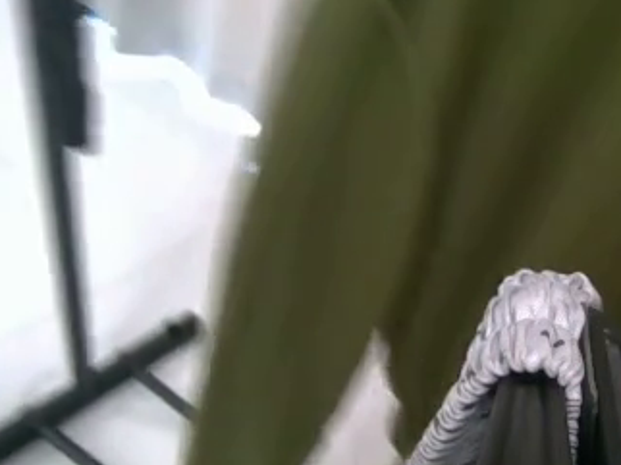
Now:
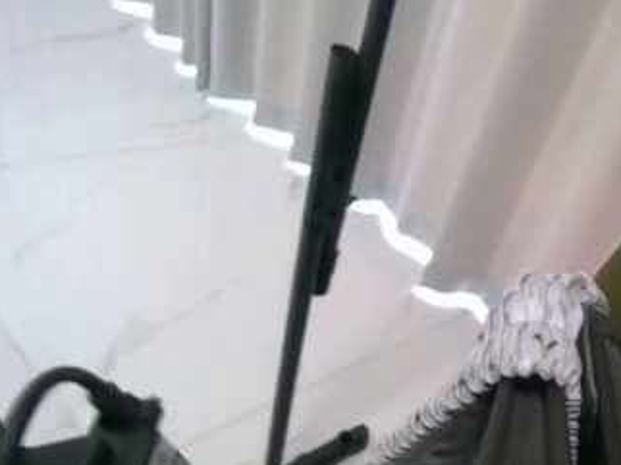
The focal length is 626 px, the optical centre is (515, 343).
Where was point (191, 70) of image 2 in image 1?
out of view
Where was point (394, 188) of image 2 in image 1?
[195, 39]
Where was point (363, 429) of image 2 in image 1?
[191, 316]
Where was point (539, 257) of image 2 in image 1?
hidden
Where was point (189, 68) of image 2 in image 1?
out of view
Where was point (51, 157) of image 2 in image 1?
out of view
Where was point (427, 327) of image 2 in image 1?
hidden
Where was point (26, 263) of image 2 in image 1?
out of view
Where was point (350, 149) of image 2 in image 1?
out of view
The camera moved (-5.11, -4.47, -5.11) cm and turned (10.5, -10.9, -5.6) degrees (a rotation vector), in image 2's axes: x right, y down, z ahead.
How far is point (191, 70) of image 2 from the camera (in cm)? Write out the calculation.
Same point in image 1: out of view, so can't triangulate
Estimated depth ≈ 173.3 cm
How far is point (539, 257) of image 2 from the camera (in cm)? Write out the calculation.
Same point in image 1: hidden, so can't triangulate
Estimated depth ≈ 132.7 cm
